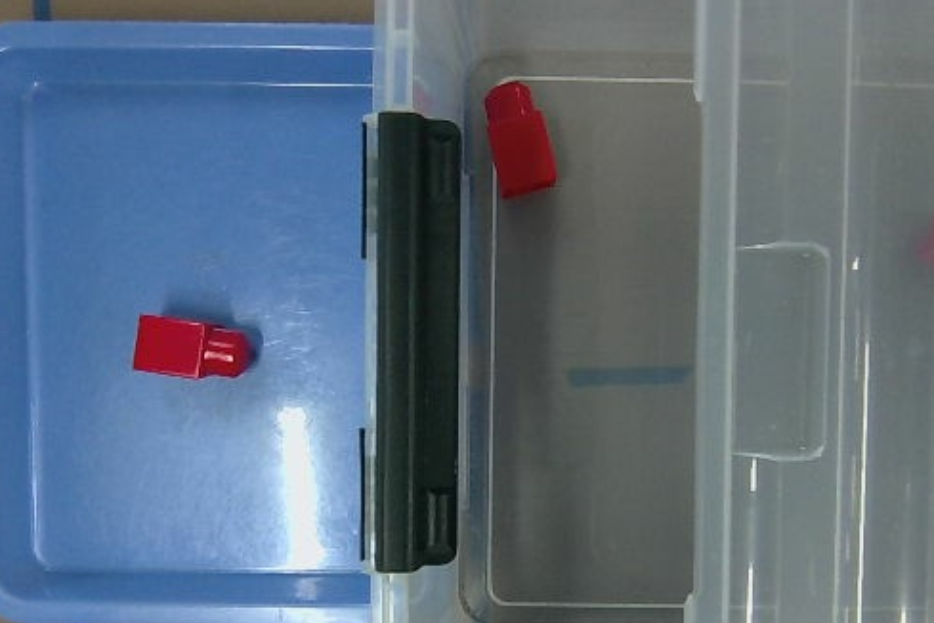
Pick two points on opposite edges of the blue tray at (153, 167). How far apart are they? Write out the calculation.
Physical size ≈ 33.2 cm
Opposite edges: (163, 25), (163, 622)
Size in the image = 622 - 25 = 597 px
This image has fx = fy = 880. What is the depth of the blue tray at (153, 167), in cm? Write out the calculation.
Depth = focal length * physical size / size in the image = 880 * 33.2 / 597 = 48.9 cm
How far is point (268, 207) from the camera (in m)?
0.511
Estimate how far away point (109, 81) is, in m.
0.504
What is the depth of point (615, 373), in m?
0.515
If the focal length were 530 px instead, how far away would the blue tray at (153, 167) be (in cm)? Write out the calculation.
Depth = focal length * physical size / size in the image = 530 * 33.2 / 597 = 29.5 cm
